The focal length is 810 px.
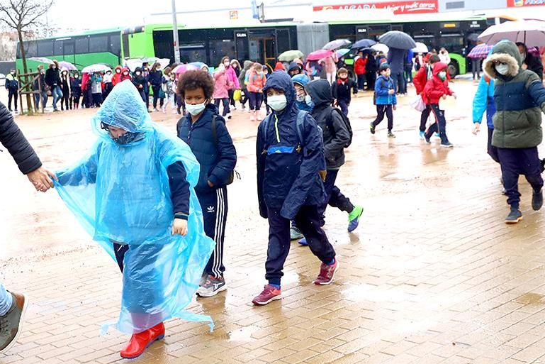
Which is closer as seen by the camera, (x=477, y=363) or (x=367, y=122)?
(x=477, y=363)

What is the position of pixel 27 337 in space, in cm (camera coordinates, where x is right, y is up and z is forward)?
(-158, -100, 521)

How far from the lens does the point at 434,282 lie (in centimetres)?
597

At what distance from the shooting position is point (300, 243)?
746 centimetres

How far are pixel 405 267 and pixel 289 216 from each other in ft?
4.48

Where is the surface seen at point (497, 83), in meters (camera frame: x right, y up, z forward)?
(2.21, 0.97, 8.09)

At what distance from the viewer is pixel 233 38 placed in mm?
33286

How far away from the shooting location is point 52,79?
30.7 m

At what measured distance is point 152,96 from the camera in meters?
31.1

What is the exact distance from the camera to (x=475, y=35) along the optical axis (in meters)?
36.4

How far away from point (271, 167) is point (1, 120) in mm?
1935

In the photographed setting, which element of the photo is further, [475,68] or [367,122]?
[475,68]

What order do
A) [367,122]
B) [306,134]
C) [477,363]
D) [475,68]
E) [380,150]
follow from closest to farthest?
[477,363] < [306,134] < [380,150] < [367,122] < [475,68]

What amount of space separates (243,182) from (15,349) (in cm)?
655

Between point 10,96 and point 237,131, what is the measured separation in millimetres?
14520

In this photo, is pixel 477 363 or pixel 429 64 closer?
pixel 477 363

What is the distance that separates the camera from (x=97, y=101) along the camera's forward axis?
3240 centimetres

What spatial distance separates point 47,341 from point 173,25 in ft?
89.9

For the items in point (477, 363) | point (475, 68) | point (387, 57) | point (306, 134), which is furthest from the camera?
point (475, 68)

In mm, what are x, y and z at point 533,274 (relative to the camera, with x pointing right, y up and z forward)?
(1899, -670, 6040)

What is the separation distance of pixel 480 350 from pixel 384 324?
2.32ft

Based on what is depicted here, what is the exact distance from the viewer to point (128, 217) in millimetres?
4725

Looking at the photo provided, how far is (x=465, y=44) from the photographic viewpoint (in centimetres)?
3743
